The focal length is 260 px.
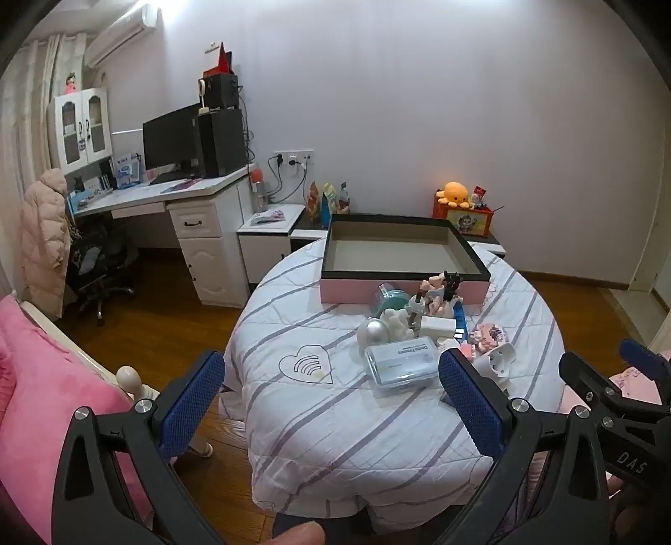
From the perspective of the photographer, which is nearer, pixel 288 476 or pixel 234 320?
pixel 288 476

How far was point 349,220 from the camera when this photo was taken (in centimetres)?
57.8

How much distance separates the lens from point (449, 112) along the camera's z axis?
1.15 metres

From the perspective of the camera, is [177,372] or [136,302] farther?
[136,302]

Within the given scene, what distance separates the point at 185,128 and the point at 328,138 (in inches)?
35.35

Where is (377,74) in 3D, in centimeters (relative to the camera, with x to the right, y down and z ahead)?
(26.5, -111.3, 109.3)

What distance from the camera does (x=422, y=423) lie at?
23.8 centimetres

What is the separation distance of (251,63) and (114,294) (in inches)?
77.61

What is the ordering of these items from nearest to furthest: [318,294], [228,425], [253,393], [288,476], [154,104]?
[288,476], [253,393], [318,294], [228,425], [154,104]

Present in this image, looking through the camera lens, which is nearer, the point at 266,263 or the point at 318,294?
the point at 318,294

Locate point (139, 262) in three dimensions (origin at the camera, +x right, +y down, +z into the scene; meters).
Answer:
(-1.813, -0.129, 1.978)

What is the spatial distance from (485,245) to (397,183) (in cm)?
62.8

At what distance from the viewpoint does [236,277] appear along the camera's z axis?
138.7 centimetres

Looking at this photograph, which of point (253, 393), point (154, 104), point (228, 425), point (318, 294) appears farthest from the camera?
point (154, 104)

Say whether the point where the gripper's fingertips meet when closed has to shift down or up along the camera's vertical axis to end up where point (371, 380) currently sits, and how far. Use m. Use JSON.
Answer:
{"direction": "down", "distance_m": 0.091}

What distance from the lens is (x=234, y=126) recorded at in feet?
3.96

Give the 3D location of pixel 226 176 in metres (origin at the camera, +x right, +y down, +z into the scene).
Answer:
(-0.538, -0.523, 1.210)

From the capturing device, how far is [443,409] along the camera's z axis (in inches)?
9.81

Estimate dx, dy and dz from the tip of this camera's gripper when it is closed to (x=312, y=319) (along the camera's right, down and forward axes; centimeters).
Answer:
(-2.5, 3.0, 25.2)

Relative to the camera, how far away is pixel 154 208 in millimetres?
1125

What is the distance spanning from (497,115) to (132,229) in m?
3.09

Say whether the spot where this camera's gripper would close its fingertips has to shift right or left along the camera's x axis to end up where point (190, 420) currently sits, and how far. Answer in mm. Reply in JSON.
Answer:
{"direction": "left", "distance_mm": 49}

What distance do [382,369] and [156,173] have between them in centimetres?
206.9

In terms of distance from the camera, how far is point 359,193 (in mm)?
1517

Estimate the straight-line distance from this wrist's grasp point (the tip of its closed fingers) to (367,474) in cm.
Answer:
18.5

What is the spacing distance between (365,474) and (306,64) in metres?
1.67

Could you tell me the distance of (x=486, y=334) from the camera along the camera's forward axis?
12.32 inches
